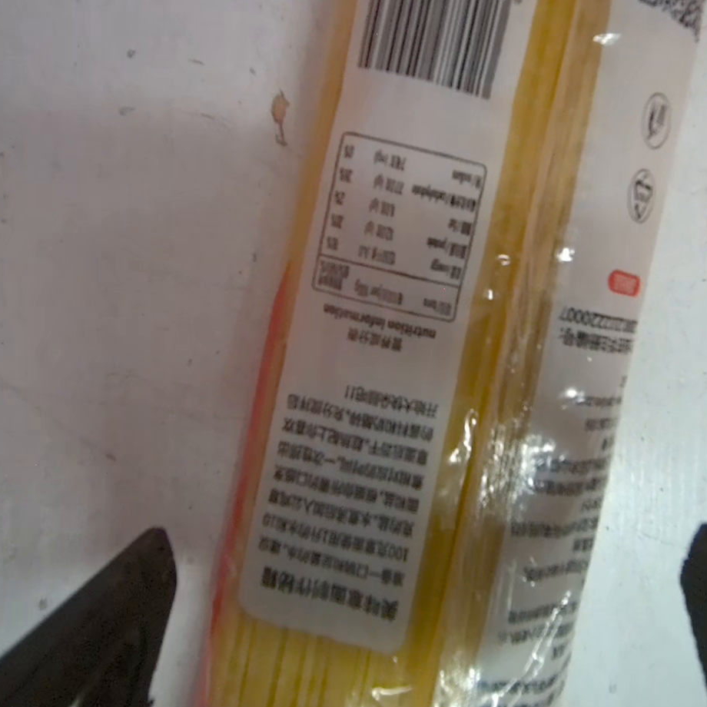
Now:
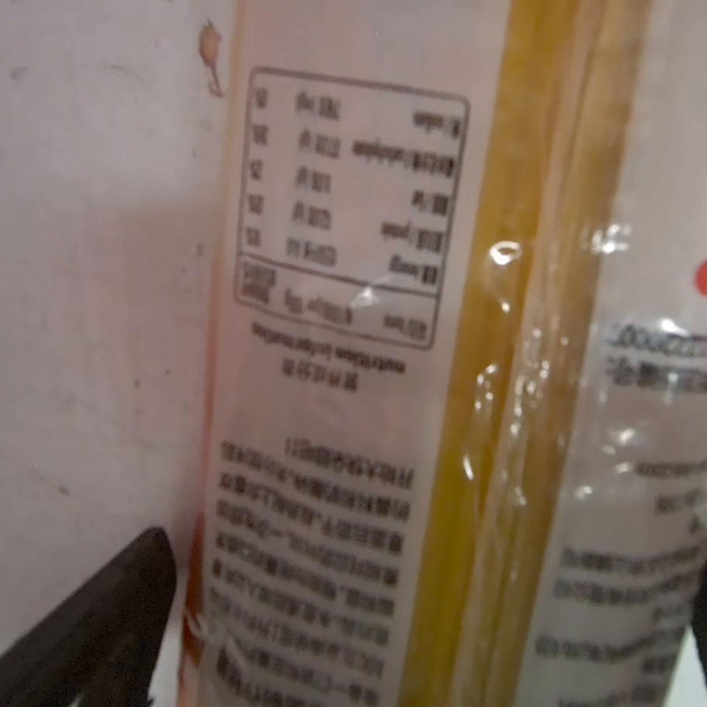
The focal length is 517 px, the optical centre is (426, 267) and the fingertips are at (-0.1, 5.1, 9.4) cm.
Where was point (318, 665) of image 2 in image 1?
[358, 558]
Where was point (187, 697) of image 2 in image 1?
[230, 615]
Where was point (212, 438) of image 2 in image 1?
[277, 395]
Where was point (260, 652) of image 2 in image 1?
[312, 553]
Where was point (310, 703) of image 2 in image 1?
[350, 589]
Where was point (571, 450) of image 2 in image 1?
[538, 388]
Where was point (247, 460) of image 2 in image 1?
[308, 407]
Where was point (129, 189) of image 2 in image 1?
[202, 207]
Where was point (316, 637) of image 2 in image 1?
[357, 536]
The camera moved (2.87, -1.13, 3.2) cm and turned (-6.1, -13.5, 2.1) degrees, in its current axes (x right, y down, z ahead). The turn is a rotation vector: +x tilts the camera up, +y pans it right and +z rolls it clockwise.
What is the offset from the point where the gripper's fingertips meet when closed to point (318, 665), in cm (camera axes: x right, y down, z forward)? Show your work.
Match in image 1: (358, 558)
Lens distortion: small
With the camera's turn undone = (358, 558) rotated by (6.1, 13.5, -2.1) degrees = (490, 489)
Parallax in y = 489 - 665 = -176 px
Pixels from centre = 489 - 267 = 222 px
Depth = (focal length × move down - pixels from centre × move ahead) / parallax = (517 × (-1.13) - 222 × 3.2) / (-176) = (-584.21 - 710.4) / (-176) = -1294.61 / (-176) = 7.4 cm
Right of the camera ≈ -1.5 cm
Down from the camera ≈ 5.4 cm
From the fingertips = (right, down, depth) - fingertips = (-1.5, 5.4, 7.4) - (-0.1, 5.1, 9.4) = (-1.4, 0.3, -2.0) cm
Between the fingers? yes
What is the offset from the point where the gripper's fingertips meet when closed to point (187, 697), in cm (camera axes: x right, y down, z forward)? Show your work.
Match in image 1: (230, 615)
Lens distortion: small
With the camera's turn undone = (230, 615) rotated by (6.1, 13.5, -2.1) degrees = (378, 528)
Parallax in x = 378 - 187 = 191 px
Pixels from centre = 378 - 426 = -48 px
Depth = (focal length × move right - pixels from centre × move ahead) / parallax = (517 × 2.87 - (-48) × 3.2) / 191 = (1483.79 - (-153.6)) / 191 = 1637.39 / 191 = 8.6 cm
Right of the camera ≈ -3.9 cm
Down from the camera ≈ 6.7 cm
From the fingertips = (right, down, depth) - fingertips = (-3.9, 6.7, 8.6) - (-0.1, 5.1, 9.4) = (-3.8, 1.6, -0.8) cm
Between the fingers? maybe
